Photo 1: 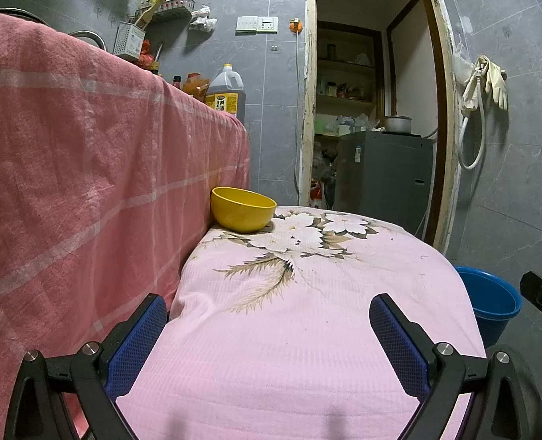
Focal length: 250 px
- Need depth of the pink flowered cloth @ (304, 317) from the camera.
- About 24.4 cm.
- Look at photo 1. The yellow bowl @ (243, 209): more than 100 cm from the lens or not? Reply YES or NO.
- NO
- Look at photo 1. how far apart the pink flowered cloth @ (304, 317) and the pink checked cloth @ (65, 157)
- Approximately 25.8 cm.
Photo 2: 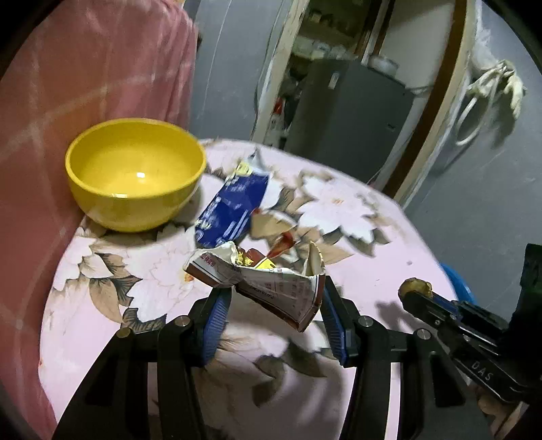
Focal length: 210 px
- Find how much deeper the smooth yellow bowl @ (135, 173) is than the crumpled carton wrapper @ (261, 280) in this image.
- 10.4 cm.
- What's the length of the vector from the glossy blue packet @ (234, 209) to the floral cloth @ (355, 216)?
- It's about 14.6 cm.
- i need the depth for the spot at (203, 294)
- Close to 14.4 cm.
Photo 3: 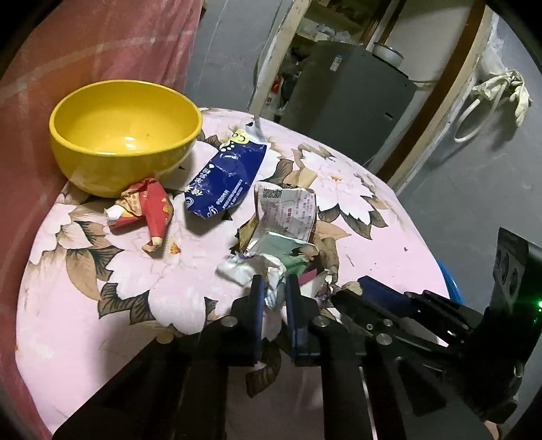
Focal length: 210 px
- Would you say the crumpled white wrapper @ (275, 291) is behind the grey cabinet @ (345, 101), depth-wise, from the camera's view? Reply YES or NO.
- NO
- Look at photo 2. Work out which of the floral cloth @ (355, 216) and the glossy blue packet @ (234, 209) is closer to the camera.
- The glossy blue packet is closer.
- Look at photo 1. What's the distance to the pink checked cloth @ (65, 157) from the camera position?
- About 11.3 cm from the camera.
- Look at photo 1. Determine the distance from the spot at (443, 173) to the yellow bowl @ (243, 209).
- I'd say 104.8 cm.
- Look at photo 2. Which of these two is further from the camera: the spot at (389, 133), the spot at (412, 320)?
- The spot at (389, 133), it's more distant.
